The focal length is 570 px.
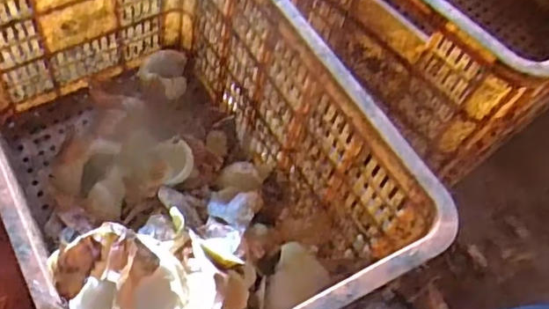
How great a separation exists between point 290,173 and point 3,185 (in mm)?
365

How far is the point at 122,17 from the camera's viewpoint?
0.742m

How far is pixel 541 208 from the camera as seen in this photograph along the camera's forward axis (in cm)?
86.8

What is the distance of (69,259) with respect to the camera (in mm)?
461

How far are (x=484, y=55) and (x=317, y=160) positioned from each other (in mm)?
197

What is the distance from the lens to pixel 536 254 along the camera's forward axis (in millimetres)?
796

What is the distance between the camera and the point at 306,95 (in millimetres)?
612

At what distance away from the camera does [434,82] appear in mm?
686

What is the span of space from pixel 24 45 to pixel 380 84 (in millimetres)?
456

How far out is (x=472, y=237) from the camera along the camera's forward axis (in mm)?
787

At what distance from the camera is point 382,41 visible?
2.331 feet

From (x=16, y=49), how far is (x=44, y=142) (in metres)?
0.147

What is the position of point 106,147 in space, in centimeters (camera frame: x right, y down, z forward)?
(-22.8, -1.0, 74.8)

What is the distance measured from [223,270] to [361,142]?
0.186 m

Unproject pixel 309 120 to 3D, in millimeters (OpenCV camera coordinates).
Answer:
(35, -38, 630)

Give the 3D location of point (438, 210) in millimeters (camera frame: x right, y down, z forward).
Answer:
(134, 47, 507)

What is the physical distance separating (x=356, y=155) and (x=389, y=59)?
0.184 metres

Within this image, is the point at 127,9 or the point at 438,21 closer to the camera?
the point at 438,21

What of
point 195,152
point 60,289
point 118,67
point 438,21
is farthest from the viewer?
point 118,67

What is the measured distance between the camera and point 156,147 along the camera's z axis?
27.08 inches

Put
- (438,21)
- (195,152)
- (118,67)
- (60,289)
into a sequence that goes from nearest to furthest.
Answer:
(60,289), (438,21), (195,152), (118,67)

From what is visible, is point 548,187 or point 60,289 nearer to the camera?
point 60,289

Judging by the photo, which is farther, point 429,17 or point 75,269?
point 429,17
